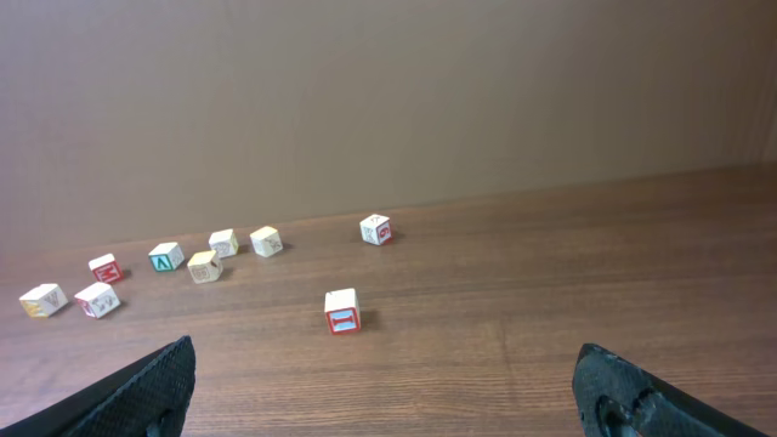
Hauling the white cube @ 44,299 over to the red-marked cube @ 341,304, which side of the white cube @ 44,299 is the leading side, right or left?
Right.
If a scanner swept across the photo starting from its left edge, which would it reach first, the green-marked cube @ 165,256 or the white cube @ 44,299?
The white cube.
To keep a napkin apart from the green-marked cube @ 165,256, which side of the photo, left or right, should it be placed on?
Right.
